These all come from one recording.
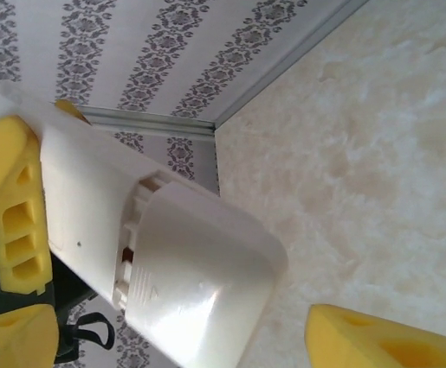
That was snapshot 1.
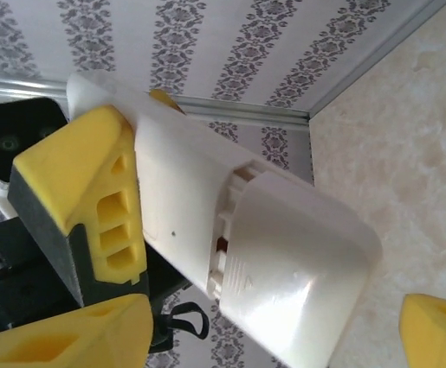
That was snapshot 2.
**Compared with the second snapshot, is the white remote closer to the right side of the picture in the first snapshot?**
No.

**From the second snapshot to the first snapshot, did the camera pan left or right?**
Right.

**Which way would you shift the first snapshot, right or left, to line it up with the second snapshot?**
Right.

